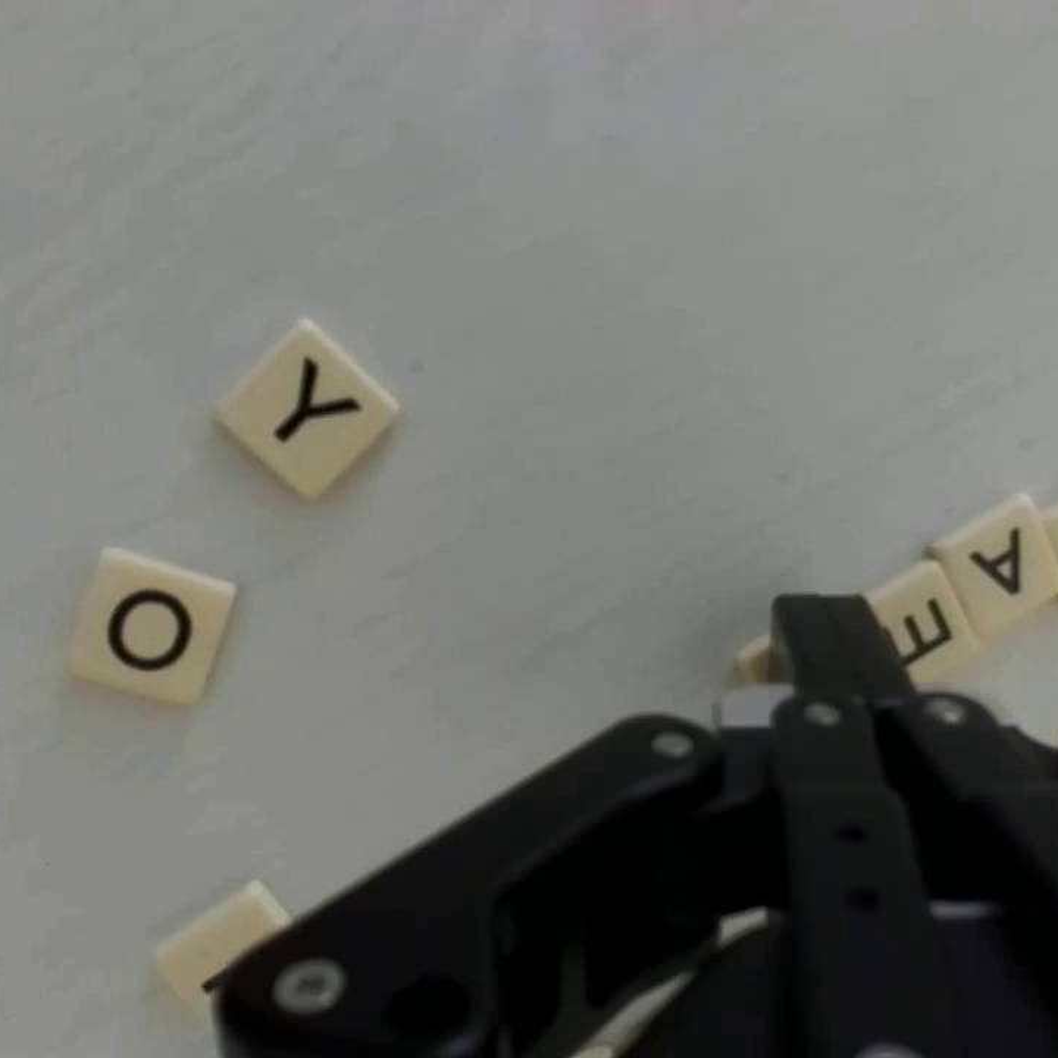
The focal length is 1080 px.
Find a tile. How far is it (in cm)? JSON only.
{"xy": [304, 409], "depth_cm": 15.1}
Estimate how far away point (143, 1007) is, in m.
0.165
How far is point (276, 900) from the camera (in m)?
0.167
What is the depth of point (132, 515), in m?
0.152
